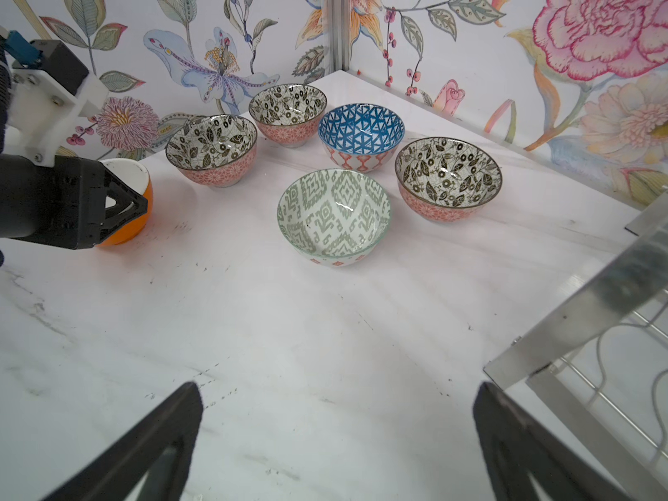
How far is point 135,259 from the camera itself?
0.330m

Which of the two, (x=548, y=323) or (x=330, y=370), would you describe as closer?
(x=548, y=323)

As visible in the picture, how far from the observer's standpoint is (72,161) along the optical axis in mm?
208

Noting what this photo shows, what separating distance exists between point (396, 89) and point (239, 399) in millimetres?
590

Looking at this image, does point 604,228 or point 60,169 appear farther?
point 604,228

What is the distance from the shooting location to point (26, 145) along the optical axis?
0.687 ft

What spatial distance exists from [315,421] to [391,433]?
0.200 feet

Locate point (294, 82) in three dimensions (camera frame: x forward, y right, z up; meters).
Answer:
(0.607, -0.089, 0.352)

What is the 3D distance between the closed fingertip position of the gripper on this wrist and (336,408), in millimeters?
162

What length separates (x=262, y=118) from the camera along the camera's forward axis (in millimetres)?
436

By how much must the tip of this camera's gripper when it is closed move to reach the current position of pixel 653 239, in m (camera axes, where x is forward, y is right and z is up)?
(0.027, 0.143, 0.050)

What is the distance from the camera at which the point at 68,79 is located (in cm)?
21.5

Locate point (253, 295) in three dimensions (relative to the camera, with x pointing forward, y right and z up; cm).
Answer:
(29.9, -8.6, -4.4)

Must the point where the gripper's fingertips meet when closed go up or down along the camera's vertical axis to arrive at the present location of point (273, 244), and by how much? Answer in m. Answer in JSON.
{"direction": "up", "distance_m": 0.054}

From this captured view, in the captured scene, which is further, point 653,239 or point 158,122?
point 158,122

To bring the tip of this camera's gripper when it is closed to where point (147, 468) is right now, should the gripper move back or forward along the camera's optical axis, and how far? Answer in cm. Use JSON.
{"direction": "back", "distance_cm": 2.5}

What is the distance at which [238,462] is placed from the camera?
22.1 centimetres

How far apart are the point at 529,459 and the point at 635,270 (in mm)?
115

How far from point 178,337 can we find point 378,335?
194mm

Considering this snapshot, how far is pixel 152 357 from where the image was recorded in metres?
0.267

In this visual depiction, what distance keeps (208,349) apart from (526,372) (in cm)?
26.5

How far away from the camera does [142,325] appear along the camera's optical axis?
0.285 m

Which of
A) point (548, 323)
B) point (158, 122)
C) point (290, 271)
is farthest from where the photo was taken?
point (158, 122)

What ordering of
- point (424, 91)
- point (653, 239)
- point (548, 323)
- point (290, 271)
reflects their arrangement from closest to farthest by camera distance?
point (653, 239)
point (548, 323)
point (290, 271)
point (424, 91)

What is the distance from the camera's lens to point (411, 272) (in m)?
0.308

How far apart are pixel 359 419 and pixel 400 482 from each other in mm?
46

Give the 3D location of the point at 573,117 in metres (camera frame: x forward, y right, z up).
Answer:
(0.388, 0.340, 0.177)
